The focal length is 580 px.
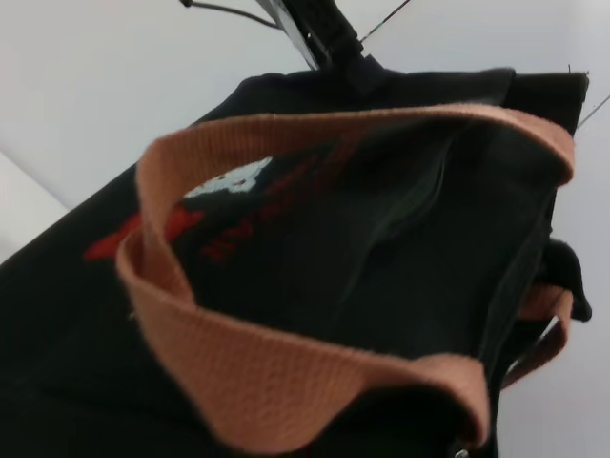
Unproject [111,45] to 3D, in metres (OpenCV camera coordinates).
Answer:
(-0.264, -0.243, 0.766)

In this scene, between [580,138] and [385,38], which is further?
[385,38]

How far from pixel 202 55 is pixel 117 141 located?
0.173 meters

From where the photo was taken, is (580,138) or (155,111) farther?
(155,111)

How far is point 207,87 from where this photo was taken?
84.6 centimetres

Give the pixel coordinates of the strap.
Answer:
[287,363]

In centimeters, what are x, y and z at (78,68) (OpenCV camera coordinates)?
(-30.4, -21.2, 76.2)

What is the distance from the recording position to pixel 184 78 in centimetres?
82.7

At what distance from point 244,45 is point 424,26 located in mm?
265

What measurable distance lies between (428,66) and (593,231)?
13.35 inches

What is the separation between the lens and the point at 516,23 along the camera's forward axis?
0.786m

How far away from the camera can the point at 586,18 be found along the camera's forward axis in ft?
2.436

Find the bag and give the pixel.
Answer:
[381,219]

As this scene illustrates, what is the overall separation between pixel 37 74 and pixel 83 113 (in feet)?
0.242

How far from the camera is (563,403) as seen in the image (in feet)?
1.765

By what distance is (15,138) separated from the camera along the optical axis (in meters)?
0.769

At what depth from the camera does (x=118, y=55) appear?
0.776m

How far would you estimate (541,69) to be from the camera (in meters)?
0.732
